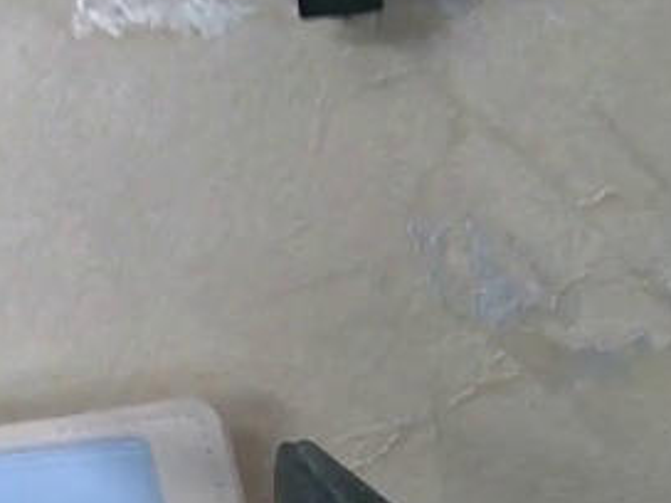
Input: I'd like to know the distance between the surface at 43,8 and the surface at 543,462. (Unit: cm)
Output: approximately 12.2 centimeters
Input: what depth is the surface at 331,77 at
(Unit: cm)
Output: approximately 19.5 centimeters
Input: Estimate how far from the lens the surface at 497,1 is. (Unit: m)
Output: approximately 0.193 meters
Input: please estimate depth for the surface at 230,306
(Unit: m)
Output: approximately 0.199 meters
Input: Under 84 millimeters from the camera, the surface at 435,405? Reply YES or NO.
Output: NO
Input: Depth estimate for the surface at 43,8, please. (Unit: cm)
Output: approximately 19.7 centimeters
